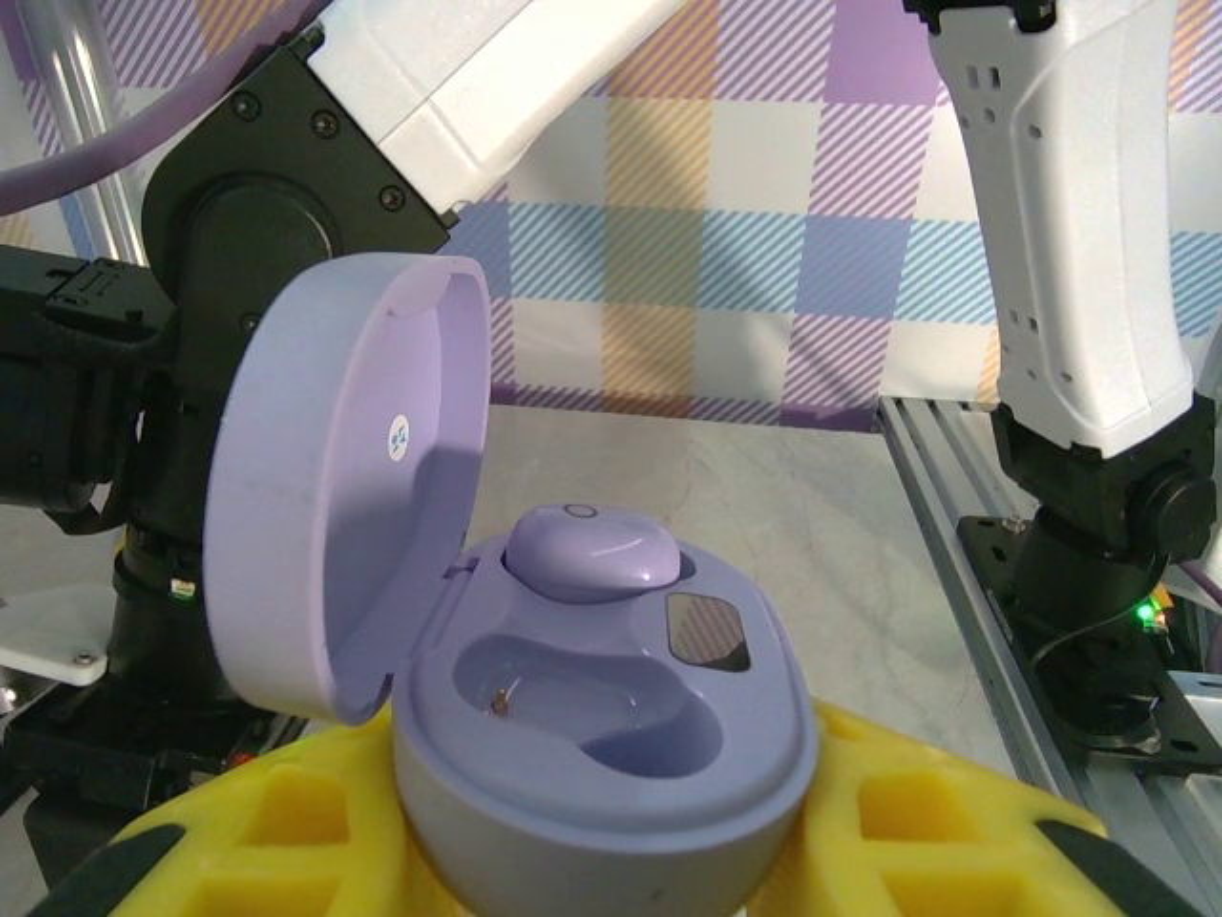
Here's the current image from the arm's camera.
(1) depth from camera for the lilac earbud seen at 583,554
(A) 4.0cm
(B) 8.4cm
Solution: B
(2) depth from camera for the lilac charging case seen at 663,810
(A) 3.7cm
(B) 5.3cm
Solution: B
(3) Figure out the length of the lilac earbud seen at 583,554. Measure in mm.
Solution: 21mm
